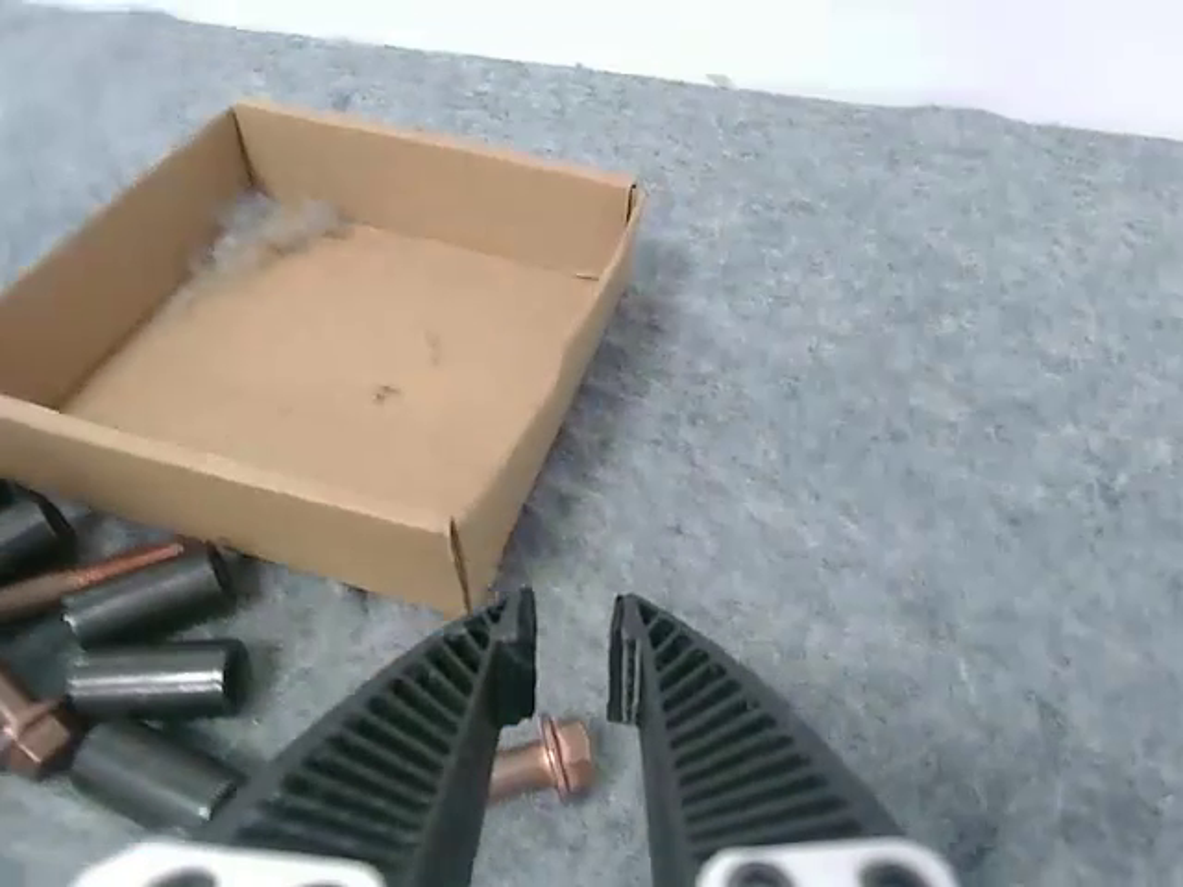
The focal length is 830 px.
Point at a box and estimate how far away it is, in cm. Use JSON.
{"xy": [346, 416], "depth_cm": 27.5}
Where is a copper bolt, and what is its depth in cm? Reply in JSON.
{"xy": [557, 762], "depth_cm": 19.1}
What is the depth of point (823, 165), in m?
0.373
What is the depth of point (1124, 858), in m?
0.188
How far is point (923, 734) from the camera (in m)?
0.202
